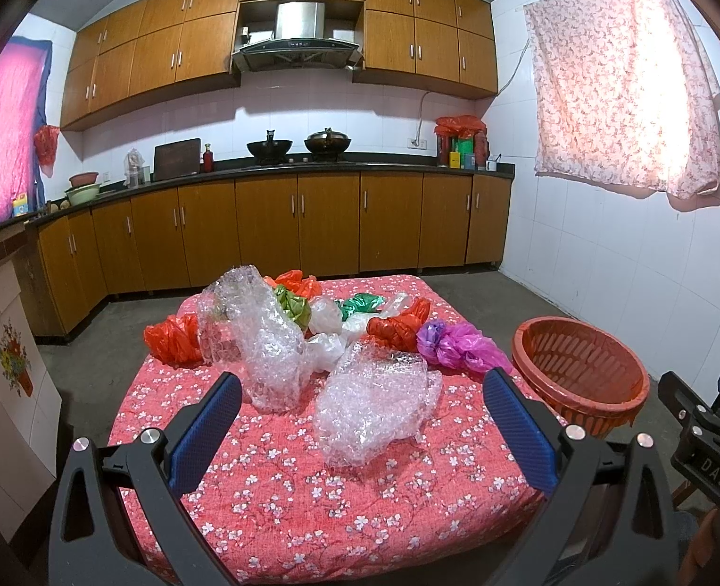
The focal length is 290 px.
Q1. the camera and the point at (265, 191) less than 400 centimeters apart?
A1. yes

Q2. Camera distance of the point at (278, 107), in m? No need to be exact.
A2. 1.83 meters

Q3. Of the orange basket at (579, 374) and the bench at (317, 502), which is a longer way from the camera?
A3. the orange basket

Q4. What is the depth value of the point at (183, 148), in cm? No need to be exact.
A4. 174 centimeters

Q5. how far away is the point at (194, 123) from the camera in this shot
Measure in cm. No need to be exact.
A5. 172 centimeters

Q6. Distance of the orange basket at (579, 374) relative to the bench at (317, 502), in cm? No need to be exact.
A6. 56 centimeters

